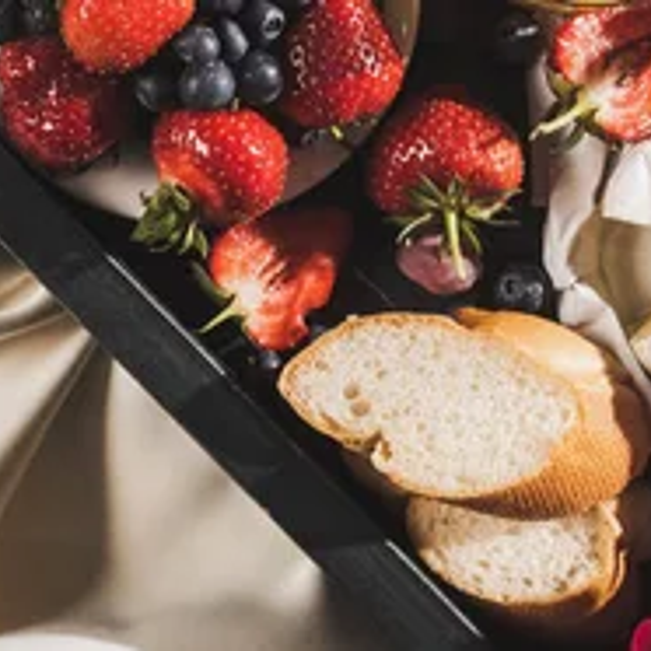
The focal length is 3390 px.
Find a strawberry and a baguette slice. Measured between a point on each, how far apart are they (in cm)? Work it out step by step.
Strawberry: at (446, 169), depth ≈ 91.3 cm
Baguette slice: at (460, 418), depth ≈ 91.9 cm
Difference in the image plane ≈ 6.7 cm
Depth difference = 91.9 − 91.3 = 0.6 cm
Straight-line distance = √(difference in the image plane² + depth difference²) = √(6.7² + 0.6²) = 6.7 cm
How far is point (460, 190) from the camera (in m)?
0.91
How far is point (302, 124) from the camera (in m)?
0.91
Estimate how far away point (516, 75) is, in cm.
94.3
